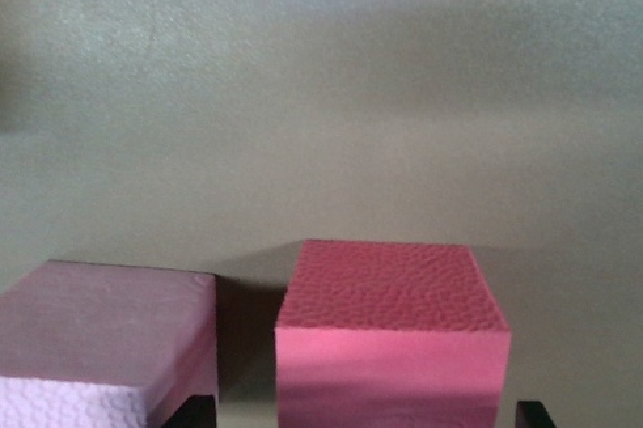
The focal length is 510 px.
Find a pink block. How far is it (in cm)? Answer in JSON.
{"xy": [93, 359], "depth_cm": 13.4}
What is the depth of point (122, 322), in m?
0.151
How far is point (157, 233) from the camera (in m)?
0.177
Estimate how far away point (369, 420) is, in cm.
13.6
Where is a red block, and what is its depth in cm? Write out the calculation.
Position in the image: (393, 399)
Opposite edges: (275, 372), (504, 372)
Apparent size = 504 - 275 = 229 px
Actual size ≈ 5.9 cm
Distance = focal length × actual size / apparent size = 510 × 5.9 / 229 = 13.1 cm
